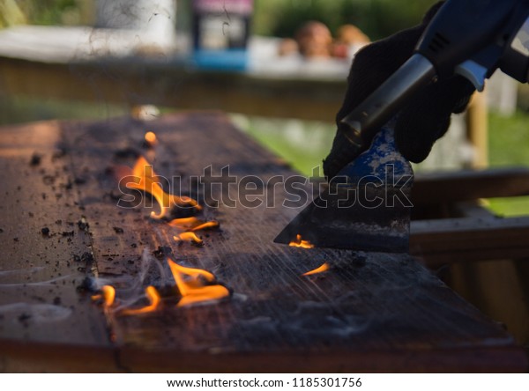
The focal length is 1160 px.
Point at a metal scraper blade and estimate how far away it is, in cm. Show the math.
Location: (361, 204)
Edges: (283, 243), (410, 165)
Apparent size = √((410 − 283)² + (243 − 165)²) = 149 px
True size ≈ 10.4 cm
Depth = focal length × true size / apparent size = 1160 × 10.4 / 149 = 81.0 cm
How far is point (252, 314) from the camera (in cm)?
70.3
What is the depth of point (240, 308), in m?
0.712
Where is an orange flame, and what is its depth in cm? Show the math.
Location: (157, 189)
Edges: (132, 168), (199, 210)
Apparent size = √((199 − 132)² + (210 − 168)²) = 79 px
True size ≈ 6.7 cm
Depth = focal length × true size / apparent size = 1160 × 6.7 / 79 = 98.4 cm
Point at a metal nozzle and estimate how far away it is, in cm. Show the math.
Location: (389, 99)
Edges: (347, 137), (429, 61)
Apparent size = √((429 − 347)² + (137 − 61)²) = 112 px
True size ≈ 7.2 cm
Depth = focal length × true size / apparent size = 1160 × 7.2 / 112 = 74.6 cm
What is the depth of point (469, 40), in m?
0.736
